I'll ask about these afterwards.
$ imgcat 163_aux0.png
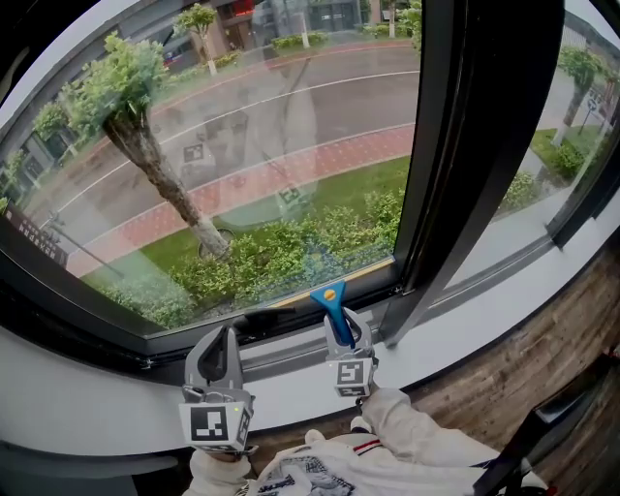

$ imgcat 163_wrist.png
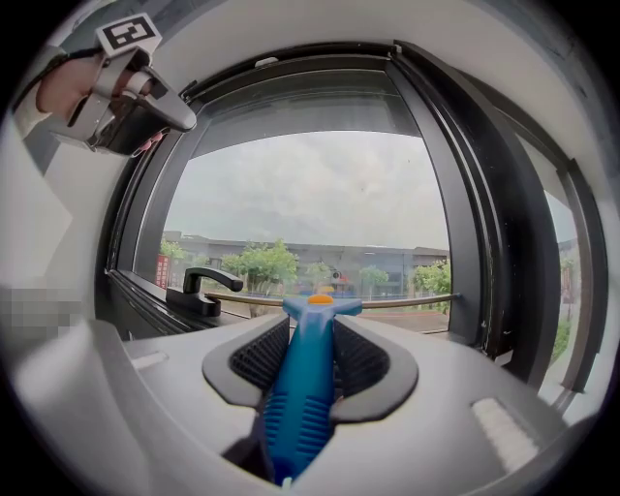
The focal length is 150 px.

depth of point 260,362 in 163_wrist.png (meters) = 0.06
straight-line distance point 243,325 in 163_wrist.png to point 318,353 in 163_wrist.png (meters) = 0.05
